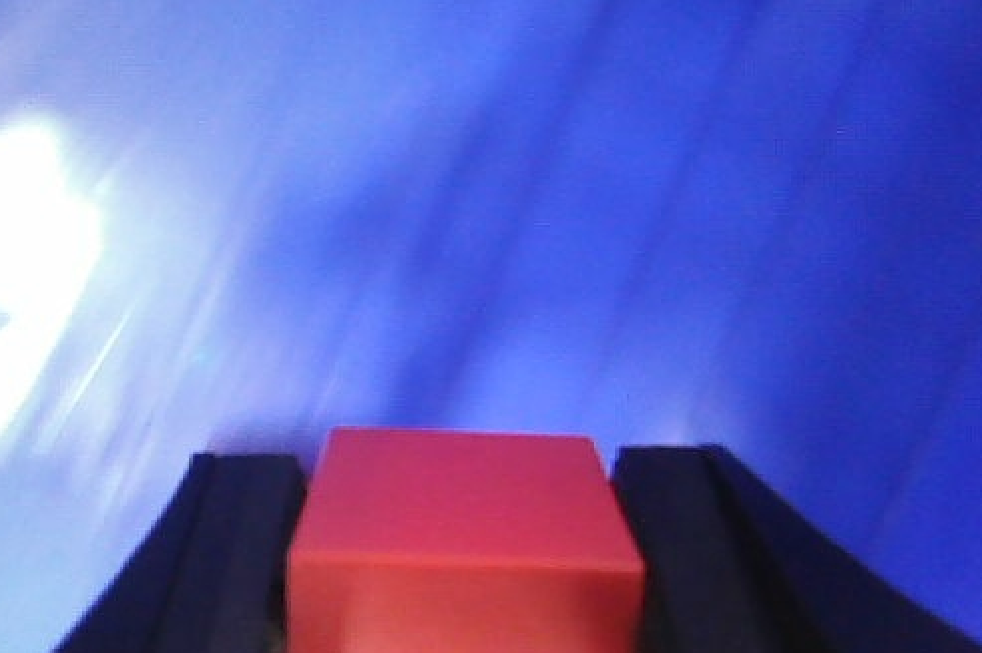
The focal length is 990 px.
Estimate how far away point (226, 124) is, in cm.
23.8
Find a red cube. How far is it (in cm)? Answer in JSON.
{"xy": [465, 594], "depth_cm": 9.0}
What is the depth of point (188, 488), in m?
0.101
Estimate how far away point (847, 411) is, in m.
0.271
